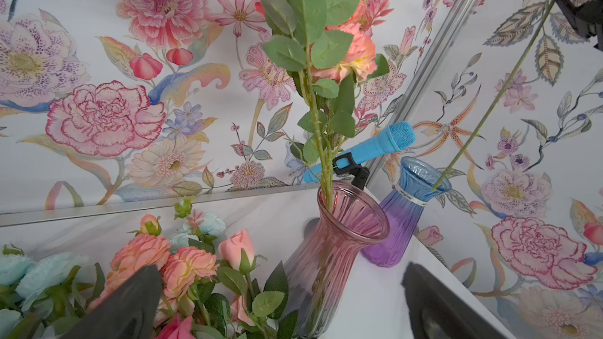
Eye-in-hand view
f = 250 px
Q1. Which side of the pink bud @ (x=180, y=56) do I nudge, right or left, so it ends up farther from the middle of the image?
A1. right

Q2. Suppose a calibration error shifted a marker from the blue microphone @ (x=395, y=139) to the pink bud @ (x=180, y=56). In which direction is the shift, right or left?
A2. left

